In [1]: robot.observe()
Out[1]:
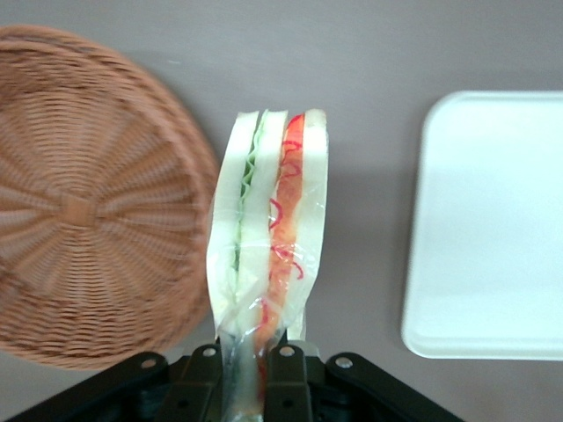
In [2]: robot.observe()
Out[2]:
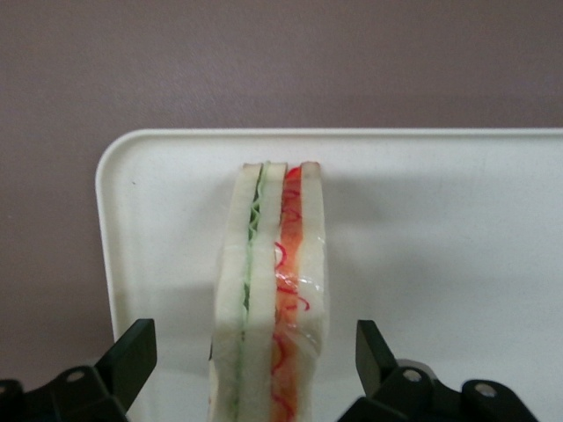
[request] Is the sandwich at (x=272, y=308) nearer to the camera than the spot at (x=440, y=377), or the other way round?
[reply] The sandwich at (x=272, y=308)
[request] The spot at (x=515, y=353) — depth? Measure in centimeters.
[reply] 23.8cm
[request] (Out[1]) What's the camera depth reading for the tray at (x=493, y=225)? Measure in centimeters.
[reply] 32.9cm
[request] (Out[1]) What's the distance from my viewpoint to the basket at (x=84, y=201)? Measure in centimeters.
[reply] 32.0cm
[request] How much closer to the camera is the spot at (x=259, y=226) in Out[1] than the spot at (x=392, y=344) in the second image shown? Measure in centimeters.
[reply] 9.1cm
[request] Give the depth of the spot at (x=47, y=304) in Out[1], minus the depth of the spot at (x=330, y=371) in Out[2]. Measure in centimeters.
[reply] 10.9cm
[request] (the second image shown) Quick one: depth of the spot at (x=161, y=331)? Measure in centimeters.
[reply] 23.1cm
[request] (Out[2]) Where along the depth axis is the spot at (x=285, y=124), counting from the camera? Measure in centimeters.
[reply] 20.5cm
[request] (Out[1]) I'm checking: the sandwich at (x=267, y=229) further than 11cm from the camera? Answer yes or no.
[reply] Yes
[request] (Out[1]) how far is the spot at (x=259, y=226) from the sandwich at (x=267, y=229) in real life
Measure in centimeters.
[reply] 0.4cm
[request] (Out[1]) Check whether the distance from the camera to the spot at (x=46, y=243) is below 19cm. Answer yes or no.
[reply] No
